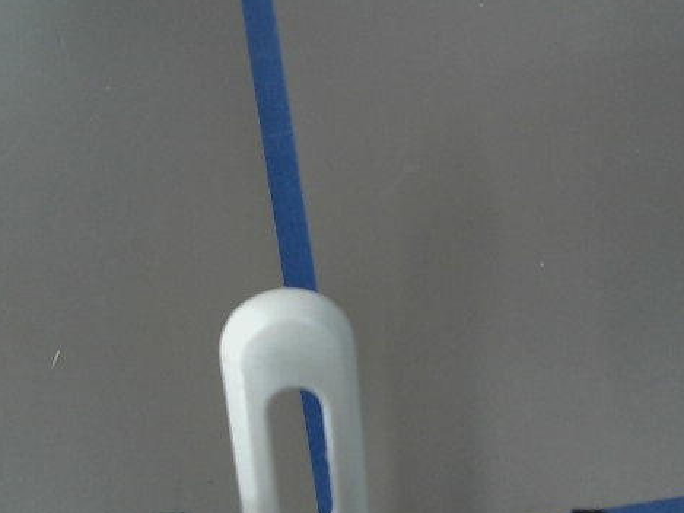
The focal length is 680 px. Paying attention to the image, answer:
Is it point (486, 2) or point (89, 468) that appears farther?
point (486, 2)

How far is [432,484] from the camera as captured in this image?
20.2cm

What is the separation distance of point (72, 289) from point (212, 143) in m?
0.062

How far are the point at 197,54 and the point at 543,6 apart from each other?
0.361ft

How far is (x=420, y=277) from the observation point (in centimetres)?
20.9

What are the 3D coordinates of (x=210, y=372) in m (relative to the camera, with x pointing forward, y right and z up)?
(0.202, -0.040, -0.035)

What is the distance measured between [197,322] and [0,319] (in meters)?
0.059

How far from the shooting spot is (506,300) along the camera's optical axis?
21.0cm

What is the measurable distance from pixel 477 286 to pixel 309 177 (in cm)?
6.2

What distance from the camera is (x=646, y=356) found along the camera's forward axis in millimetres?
210

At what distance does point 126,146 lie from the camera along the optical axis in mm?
209

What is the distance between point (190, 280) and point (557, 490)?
0.129 m

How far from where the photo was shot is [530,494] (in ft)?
0.668

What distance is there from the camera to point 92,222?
20.6cm

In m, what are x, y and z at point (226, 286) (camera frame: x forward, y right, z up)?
(0.205, -0.035, -0.009)

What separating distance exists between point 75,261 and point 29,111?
0.049 m

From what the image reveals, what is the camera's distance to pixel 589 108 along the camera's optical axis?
0.712ft

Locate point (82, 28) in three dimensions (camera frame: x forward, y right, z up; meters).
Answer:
(0.212, -0.081, 0.071)

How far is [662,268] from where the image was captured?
213mm
